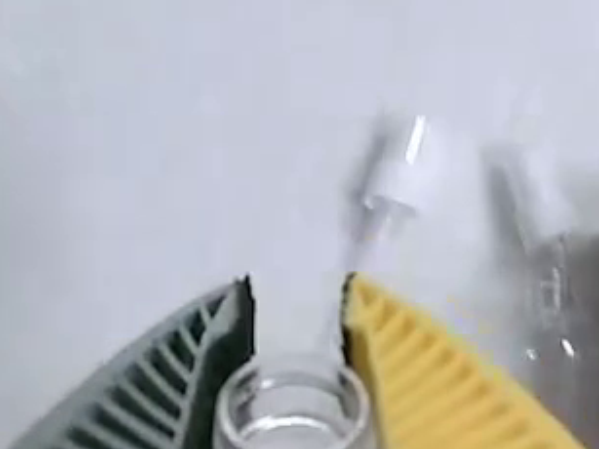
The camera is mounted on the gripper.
Question: Could you estimate how far the surface at column 240, row 32 is from the camera?
Answer: Roughly 375 millimetres.

Question: Estimate, in the real 3D scene, the distance from the surface at column 22, row 237 to the surface at column 12, row 410.
Answer: Estimated: 67 millimetres.

Question: Is the surface at column 14, row 135 out past 500 millimetres from the camera?
Answer: Nope

